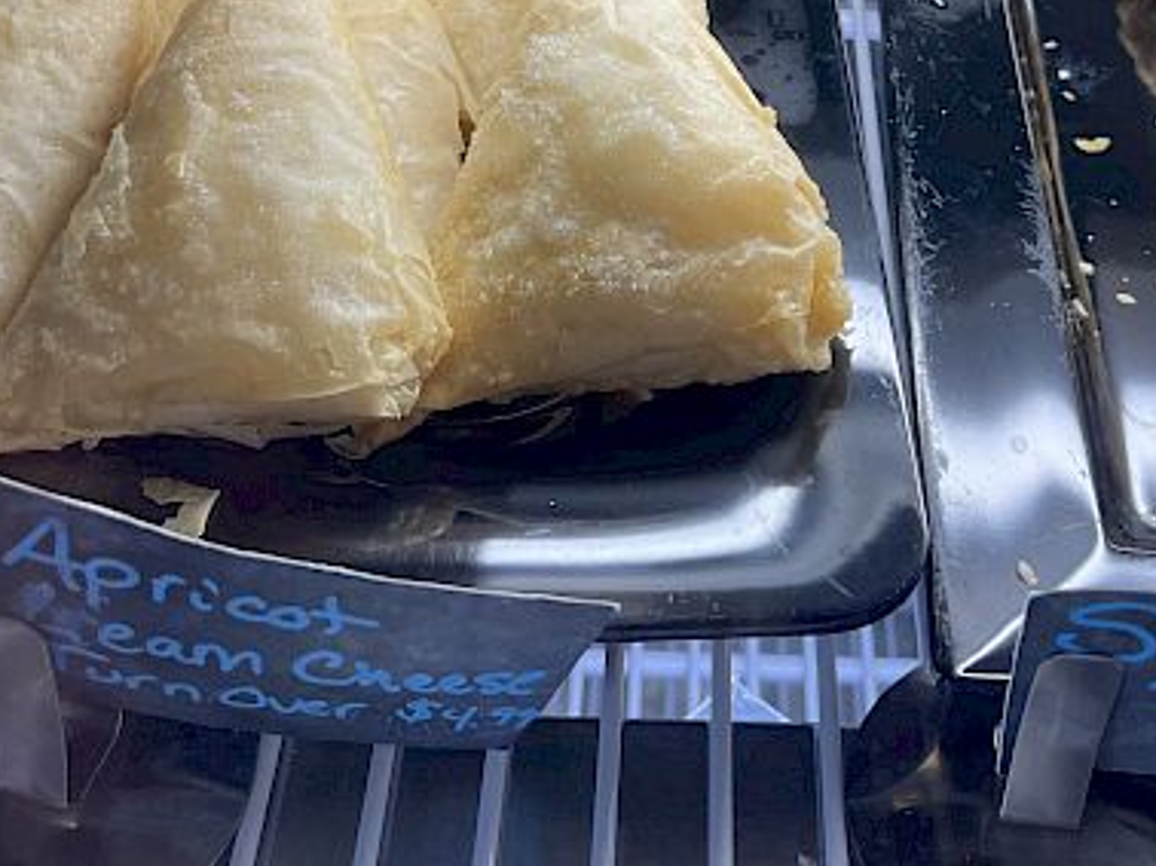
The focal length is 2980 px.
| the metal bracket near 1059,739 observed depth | 0.634 m |
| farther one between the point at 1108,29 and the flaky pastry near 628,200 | The point at 1108,29 |
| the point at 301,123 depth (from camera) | 0.701 m |
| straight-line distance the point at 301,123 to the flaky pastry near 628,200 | 0.080 m |
